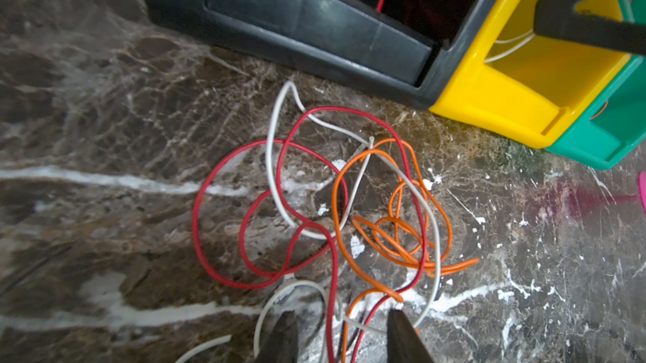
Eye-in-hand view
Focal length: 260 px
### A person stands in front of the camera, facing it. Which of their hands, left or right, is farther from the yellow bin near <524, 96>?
right

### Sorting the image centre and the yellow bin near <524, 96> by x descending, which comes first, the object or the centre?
the object

